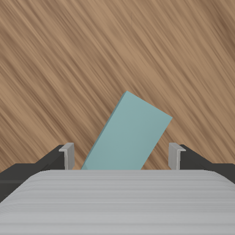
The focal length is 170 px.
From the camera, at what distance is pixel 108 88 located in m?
0.23

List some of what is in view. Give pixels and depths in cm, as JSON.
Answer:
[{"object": "block", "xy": [127, 136], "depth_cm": 16.5}]

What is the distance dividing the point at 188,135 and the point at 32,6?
0.920 ft

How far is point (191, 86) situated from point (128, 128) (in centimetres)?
13.0

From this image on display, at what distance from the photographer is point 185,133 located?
24.2 cm

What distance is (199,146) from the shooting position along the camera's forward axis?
24.5cm

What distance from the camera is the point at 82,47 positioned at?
228mm

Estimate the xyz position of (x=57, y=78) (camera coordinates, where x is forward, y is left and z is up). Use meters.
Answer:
(0.231, 0.084, 0.054)

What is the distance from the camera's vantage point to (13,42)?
22.5 centimetres

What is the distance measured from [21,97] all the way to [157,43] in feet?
0.67

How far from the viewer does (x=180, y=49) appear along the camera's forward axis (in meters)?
0.23

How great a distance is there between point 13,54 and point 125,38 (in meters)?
0.16

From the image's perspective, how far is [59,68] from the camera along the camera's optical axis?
0.754 ft

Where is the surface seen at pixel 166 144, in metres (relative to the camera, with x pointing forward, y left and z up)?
(0.243, -0.071, -0.040)

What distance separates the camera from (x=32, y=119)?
0.24 meters
